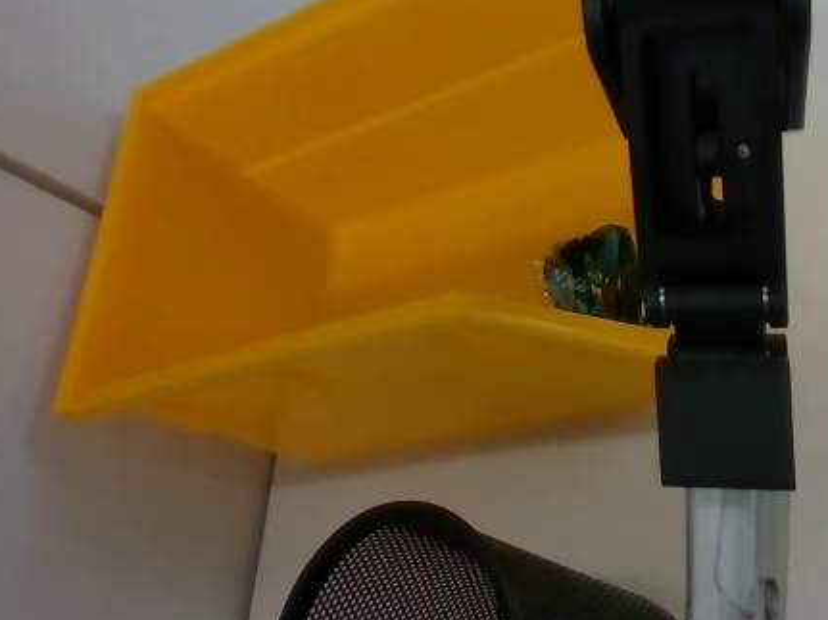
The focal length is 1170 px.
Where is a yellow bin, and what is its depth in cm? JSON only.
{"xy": [344, 192], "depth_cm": 51.2}
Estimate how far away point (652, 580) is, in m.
0.37
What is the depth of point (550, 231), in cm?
46.0
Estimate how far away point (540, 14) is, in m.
0.40
